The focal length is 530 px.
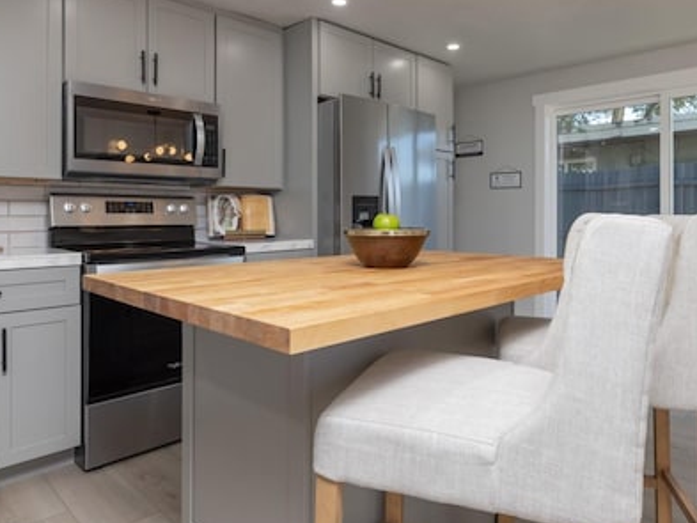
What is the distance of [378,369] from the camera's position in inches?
44.5

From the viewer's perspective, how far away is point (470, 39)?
11.2ft

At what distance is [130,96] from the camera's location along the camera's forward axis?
2600 millimetres

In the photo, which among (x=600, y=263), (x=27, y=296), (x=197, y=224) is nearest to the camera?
(x=600, y=263)

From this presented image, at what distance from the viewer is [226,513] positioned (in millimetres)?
1428

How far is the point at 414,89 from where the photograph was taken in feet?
12.1

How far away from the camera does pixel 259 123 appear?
3.20 m

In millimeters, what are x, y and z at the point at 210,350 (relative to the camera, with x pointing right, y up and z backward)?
(-358, -226, -1429)

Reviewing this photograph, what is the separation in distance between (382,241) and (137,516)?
54.5 inches

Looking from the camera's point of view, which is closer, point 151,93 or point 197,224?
point 151,93

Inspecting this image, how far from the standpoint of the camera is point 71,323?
7.64 ft

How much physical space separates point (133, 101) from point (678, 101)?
356 cm

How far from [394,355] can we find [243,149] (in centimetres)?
222

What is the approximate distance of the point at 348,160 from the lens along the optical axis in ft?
10.1

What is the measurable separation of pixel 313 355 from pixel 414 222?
2.52 metres

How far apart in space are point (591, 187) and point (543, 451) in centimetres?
387

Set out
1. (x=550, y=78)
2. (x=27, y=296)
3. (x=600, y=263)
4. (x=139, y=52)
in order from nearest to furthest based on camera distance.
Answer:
(x=600, y=263) < (x=27, y=296) < (x=139, y=52) < (x=550, y=78)

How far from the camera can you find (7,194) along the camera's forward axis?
2.64 metres

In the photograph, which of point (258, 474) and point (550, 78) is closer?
point (258, 474)

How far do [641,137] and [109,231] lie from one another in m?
3.68

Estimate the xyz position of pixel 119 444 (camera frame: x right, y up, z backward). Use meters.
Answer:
(-0.99, -0.78, -2.43)

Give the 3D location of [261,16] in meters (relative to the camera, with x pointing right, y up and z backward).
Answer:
(-0.51, 1.46, -3.06)

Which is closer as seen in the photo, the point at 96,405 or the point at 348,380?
the point at 348,380
